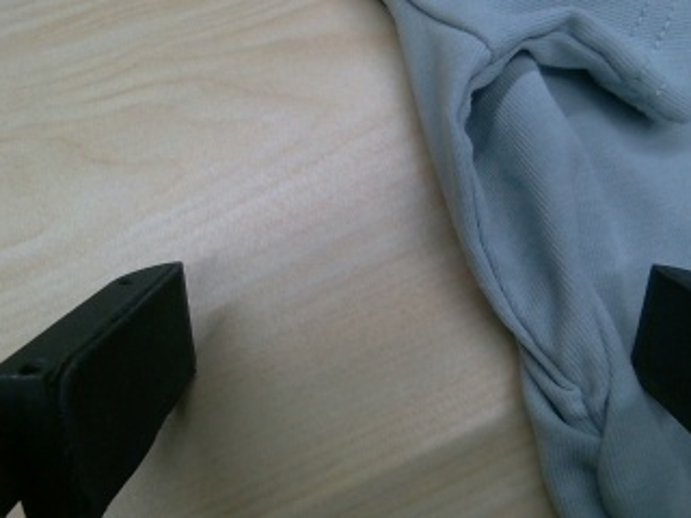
Operator: Camera-to-surface at (661, 247) range?
Robot: 4in
Operator: Camera-to-surface at (530, 443) range?
Robot: 3in
Operator: Would you say the surface at (651, 430) or the surface at (359, 147) is farther from the camera?
Robot: the surface at (359, 147)
Operator: What depth does the camera see the surface at (251, 374) at?
Robot: 4in
Operator: How far back from the lens is the surface at (381, 447)?
Robot: 4in
Operator: Can you tell how far the surface at (517, 108) is from the camera?
Robot: 4in
